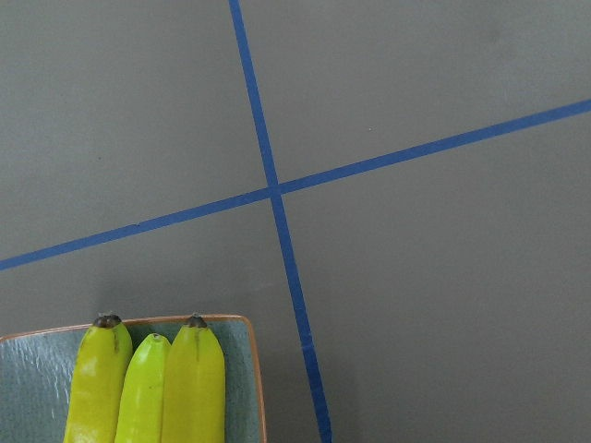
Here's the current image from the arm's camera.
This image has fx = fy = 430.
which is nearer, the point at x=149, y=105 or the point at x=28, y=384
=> The point at x=28, y=384 is in front.
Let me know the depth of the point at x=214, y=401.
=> Roughly 11.2 inches from the viewpoint.
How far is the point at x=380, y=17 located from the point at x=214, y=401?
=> Looks like 14.2 inches.
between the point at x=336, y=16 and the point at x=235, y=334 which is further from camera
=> The more distant is the point at x=336, y=16.
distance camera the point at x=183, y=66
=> The depth is 17.1 inches.
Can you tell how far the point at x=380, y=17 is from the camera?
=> Maybe 16.0 inches.
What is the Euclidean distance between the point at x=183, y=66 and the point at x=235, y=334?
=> Around 11.1 inches, point to point.
